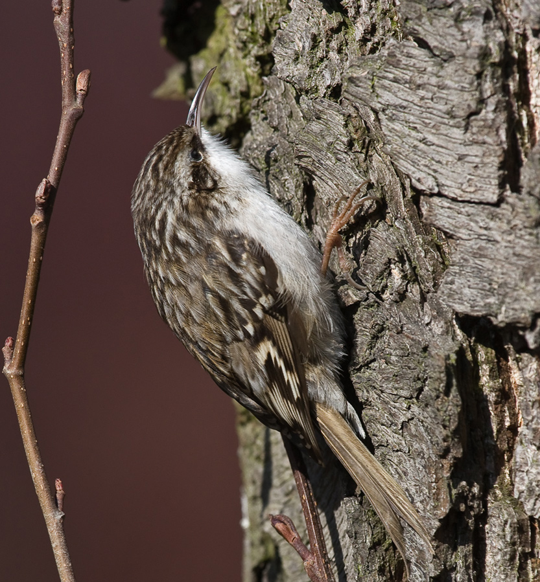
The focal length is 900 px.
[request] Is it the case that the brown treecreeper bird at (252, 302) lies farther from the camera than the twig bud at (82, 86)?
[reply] Yes
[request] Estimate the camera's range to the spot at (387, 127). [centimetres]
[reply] About 20.8 cm
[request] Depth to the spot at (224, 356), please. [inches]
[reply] About 9.3 in
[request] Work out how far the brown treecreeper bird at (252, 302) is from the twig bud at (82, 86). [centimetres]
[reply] About 7.4 cm
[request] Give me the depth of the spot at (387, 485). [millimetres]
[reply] About 217 mm
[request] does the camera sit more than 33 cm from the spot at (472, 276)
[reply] No
